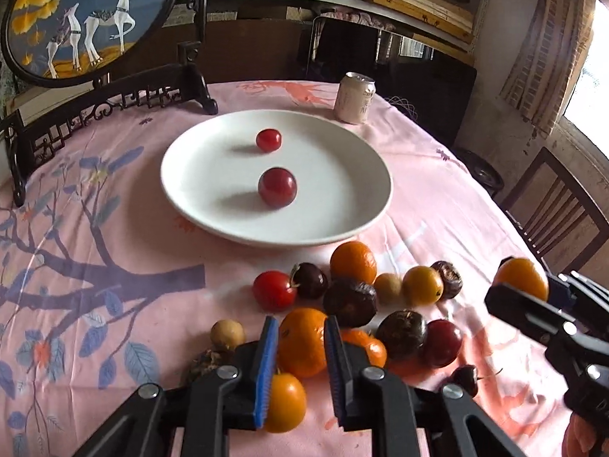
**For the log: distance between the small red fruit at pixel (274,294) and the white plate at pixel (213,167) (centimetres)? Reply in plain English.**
Best guess: 18.3 cm.

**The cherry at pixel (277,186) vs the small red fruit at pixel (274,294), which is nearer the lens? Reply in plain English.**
The small red fruit is nearer.

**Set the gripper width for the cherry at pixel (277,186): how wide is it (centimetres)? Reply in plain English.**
Best guess: 3.7 cm.

